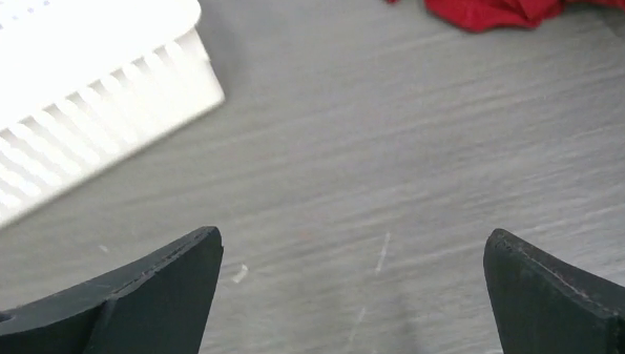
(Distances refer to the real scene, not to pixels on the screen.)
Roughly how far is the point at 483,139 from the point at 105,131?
0.856ft

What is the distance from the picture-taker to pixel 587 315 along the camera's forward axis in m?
0.078

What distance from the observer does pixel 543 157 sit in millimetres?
290

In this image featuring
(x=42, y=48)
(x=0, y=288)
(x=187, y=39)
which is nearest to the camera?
(x=187, y=39)

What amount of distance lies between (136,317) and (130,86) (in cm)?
24.3

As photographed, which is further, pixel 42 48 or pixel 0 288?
pixel 42 48

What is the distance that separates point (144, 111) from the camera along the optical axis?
33.1 centimetres

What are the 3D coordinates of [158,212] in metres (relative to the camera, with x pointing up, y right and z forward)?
(-0.025, -0.106, 0.327)

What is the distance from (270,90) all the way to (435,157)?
141 millimetres

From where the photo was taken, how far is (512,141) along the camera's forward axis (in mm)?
301

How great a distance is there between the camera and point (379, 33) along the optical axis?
373 mm

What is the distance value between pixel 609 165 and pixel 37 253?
39.1cm

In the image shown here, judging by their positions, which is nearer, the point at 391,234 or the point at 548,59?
the point at 391,234

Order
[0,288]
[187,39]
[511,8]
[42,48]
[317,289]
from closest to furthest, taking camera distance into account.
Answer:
[317,289]
[187,39]
[0,288]
[511,8]
[42,48]

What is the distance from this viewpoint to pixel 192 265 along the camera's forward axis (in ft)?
0.428

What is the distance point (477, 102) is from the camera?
321mm

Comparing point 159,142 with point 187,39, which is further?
point 159,142

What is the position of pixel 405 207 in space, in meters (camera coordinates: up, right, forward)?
(-0.020, 0.061, 0.292)

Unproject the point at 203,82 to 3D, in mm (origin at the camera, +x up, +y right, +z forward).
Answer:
(68, -77, 337)

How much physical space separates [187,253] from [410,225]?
0.612 ft

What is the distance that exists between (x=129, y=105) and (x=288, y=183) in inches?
4.68

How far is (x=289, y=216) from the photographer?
305 millimetres

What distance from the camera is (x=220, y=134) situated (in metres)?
0.351
